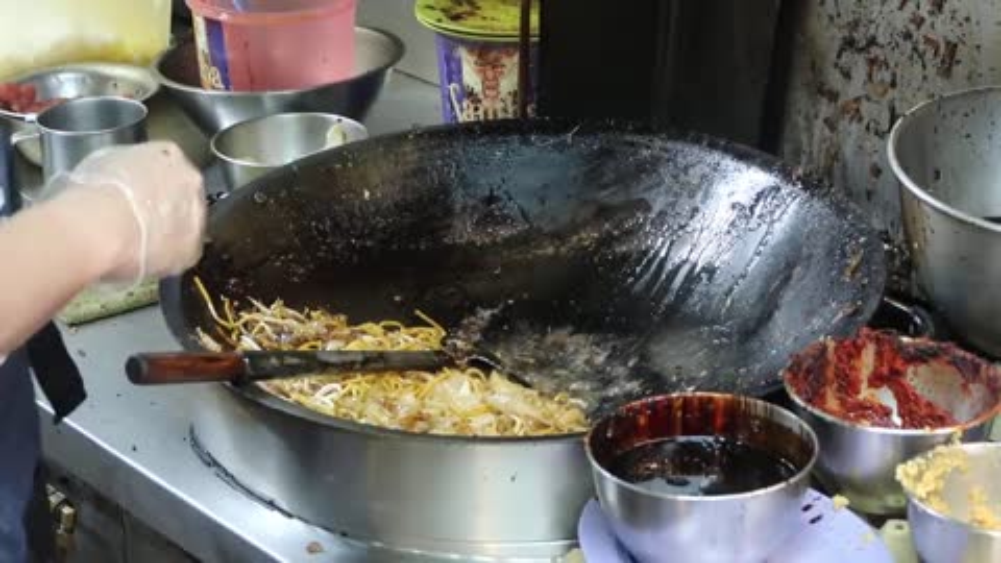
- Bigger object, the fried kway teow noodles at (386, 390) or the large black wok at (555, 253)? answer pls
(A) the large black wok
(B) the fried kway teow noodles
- (A) the large black wok
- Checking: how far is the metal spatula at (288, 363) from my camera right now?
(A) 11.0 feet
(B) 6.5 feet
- (B) 6.5 feet
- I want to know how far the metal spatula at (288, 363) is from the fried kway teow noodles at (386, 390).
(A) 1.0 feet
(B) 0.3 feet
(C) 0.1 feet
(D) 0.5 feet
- (D) 0.5 feet
